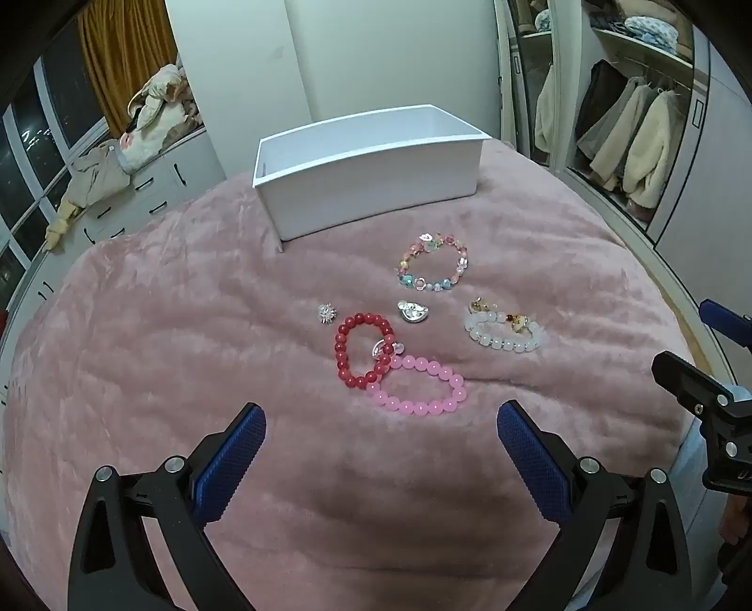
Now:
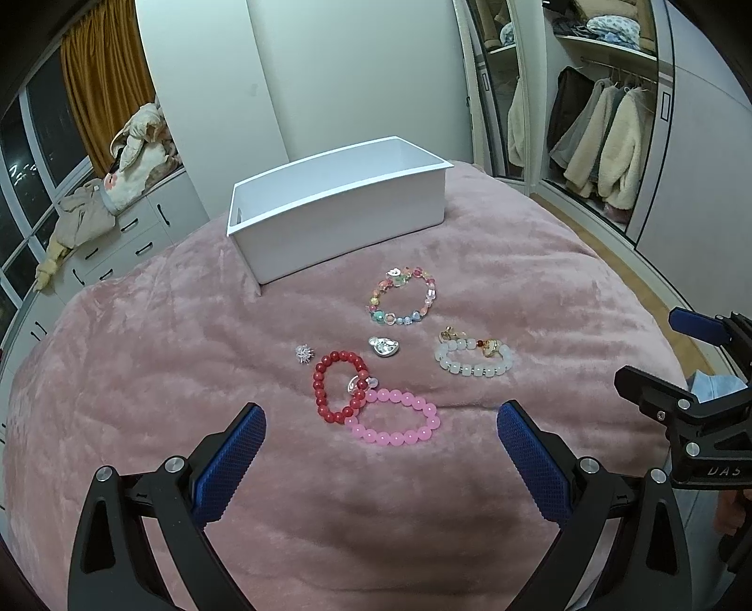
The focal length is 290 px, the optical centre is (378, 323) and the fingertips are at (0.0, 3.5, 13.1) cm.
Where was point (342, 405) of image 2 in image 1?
[365, 369]
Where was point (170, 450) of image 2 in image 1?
[175, 412]
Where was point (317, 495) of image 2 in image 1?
[329, 464]
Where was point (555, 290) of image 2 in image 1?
[585, 273]
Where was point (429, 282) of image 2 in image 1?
[461, 251]
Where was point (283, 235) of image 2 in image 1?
[310, 192]
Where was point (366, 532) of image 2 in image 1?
[379, 507]
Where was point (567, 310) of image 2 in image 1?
[596, 294]
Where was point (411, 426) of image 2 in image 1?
[435, 396]
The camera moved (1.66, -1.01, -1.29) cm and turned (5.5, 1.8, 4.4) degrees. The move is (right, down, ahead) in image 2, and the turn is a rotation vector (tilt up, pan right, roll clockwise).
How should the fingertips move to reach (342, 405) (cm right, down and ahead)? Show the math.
Same point in image 1: (365, 369)
Lens distortion: too large to triangulate
Depth by eye ≈ 25.7 cm
Right of the camera ≈ -3.3 cm
Down from the camera ≈ 7.5 cm
From the fingertips = (right, down, depth) - fingertips = (-3.3, 7.5, 25.7) - (0.0, 3.5, 13.1) = (-3.3, 4.0, 12.6) cm
If I closed now, would that point be between the fingertips? no
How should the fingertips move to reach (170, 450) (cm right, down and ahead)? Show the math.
Same point in image 1: (175, 412)
Lens distortion: too large to triangulate
Depth by eye ≈ 23.4 cm
Right of the camera ≈ -22.7 cm
Down from the camera ≈ 13.9 cm
From the fingertips = (right, down, depth) - fingertips = (-22.7, 13.9, 23.4) - (0.0, 3.5, 13.1) = (-22.7, 10.4, 10.3) cm
If I closed now, would that point be between the fingertips? no
